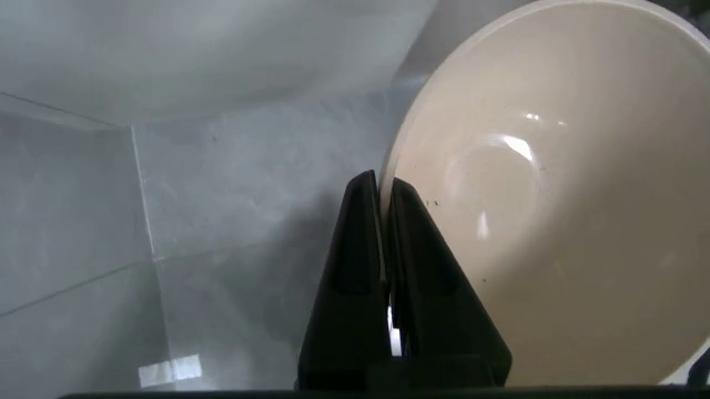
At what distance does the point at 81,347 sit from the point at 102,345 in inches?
1.62

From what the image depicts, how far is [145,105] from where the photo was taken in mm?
414

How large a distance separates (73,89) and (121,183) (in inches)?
11.30

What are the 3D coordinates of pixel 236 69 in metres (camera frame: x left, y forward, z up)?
(0.115, 0.354, 0.132)

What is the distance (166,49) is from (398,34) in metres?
0.20

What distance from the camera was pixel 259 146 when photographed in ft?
2.12

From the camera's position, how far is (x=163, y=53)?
0.952ft

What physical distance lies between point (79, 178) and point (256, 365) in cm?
43.9

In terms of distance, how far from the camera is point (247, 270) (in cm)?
66.6

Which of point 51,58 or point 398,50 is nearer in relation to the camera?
point 51,58

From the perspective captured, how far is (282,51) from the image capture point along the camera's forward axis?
0.33m

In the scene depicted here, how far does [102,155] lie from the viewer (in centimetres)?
54.0

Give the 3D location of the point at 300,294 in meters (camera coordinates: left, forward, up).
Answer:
(0.101, 0.679, -0.170)

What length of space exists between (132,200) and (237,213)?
173mm

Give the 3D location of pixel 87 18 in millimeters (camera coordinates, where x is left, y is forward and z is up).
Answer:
(167, 223, 116)

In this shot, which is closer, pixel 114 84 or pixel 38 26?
pixel 38 26

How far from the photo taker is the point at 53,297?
42.7cm

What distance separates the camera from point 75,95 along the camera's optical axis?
1.142ft

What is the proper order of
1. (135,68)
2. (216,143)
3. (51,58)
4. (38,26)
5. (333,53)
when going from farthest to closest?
(216,143) > (333,53) > (135,68) > (51,58) > (38,26)

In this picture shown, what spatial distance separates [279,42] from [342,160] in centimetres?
35.8

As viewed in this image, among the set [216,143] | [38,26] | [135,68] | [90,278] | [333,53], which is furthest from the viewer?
[216,143]

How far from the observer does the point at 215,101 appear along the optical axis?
0.44 metres

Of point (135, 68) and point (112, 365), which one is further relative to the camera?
point (112, 365)
